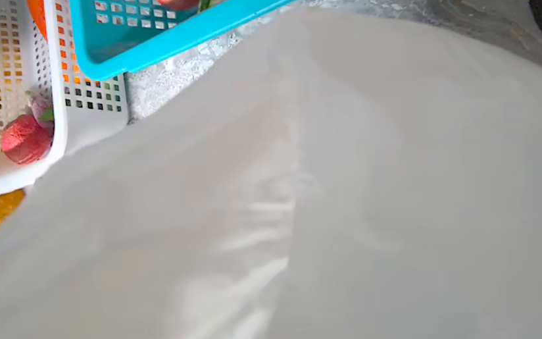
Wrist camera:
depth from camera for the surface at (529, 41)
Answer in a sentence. Along the camera's viewing axis, the surface at (529, 41) is 0.258 m out.
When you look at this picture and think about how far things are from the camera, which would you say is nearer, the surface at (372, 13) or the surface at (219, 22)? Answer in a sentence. In the comparison between the surface at (372, 13) and the surface at (219, 22), the closer to the camera is the surface at (219, 22).
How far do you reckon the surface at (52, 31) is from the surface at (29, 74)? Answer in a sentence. Taking depth into account, the surface at (52, 31) and the surface at (29, 74) are 0.247 m apart.
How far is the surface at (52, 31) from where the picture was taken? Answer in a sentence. Seen from the camera, the surface at (52, 31) lies at a depth of 0.348 m.
